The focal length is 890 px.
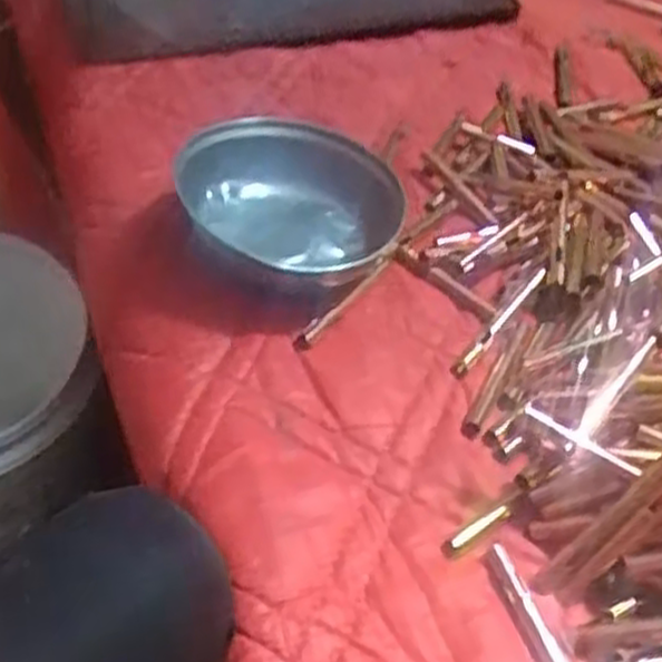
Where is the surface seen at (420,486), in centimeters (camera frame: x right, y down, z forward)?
(4.6, 8.0, 45.7)

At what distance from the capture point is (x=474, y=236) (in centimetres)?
56.6

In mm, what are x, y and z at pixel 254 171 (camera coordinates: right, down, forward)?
(-49, -103, 573)

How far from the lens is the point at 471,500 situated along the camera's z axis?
45.8 cm

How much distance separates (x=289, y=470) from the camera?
0.448 m

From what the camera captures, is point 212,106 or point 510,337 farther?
point 212,106

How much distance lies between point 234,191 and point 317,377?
0.493 ft

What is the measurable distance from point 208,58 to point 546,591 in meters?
0.479

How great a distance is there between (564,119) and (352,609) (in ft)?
1.402

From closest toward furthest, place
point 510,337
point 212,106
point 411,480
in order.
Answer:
point 411,480 < point 510,337 < point 212,106

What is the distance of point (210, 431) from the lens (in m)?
0.457

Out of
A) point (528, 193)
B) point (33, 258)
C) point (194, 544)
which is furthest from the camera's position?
point (33, 258)

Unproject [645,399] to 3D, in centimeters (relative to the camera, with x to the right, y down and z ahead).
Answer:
(16.1, 3.5, 46.1)

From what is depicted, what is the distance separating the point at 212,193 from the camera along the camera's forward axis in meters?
0.558

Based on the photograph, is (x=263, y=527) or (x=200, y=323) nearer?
(x=263, y=527)

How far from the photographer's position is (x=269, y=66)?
0.697m

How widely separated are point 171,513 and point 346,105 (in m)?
0.468

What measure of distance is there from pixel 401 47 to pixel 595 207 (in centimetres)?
22.8

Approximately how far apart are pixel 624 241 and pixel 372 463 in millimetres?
237

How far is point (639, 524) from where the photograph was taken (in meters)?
0.408

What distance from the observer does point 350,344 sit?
0.506 metres

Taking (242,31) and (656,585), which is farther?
(242,31)

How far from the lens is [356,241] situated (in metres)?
0.564
